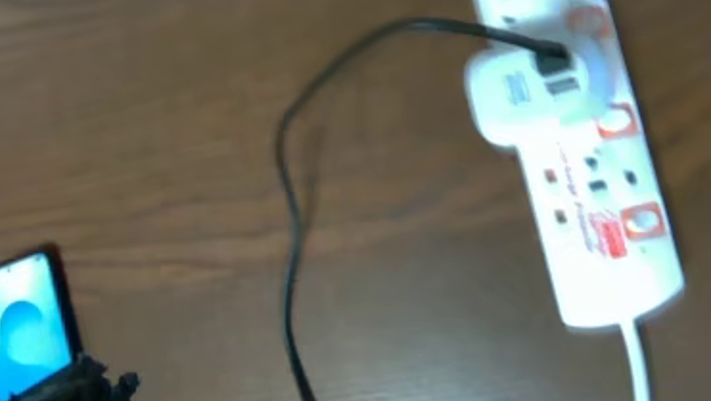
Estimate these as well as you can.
Is the distance from the camera to pixel (236, 294) greater than the distance to pixel (644, 348)? Answer: yes
Depth check: which is nearer the camera, pixel (687, 183) or pixel (378, 60)? Answer: pixel (687, 183)
Depth reading at pixel (123, 4)? Roughly is fine. Answer: about 45 cm
Distance of pixel (144, 177) from the lens? Roughly is fine. Answer: about 44 cm
What distance is pixel (196, 388) from the camera at? Roughly is fine. Answer: about 43 cm
